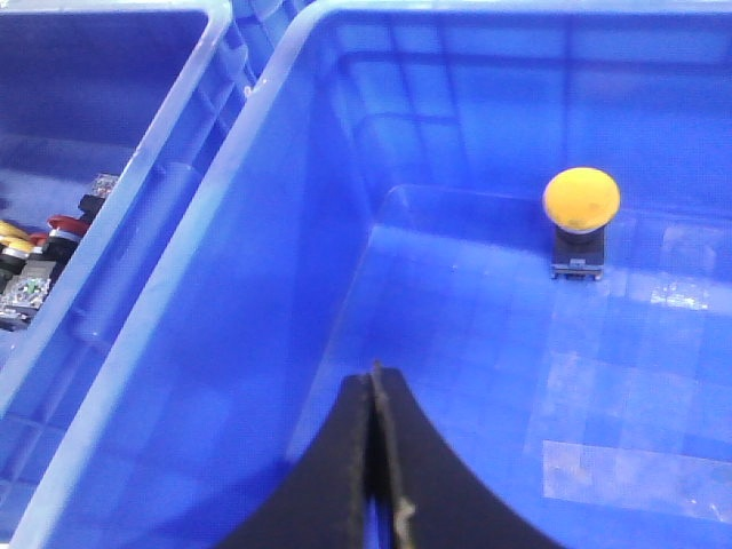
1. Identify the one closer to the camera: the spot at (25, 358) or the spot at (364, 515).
The spot at (364, 515)
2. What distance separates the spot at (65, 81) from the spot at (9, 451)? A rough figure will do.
0.31 m
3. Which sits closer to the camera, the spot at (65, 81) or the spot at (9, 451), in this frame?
The spot at (9, 451)
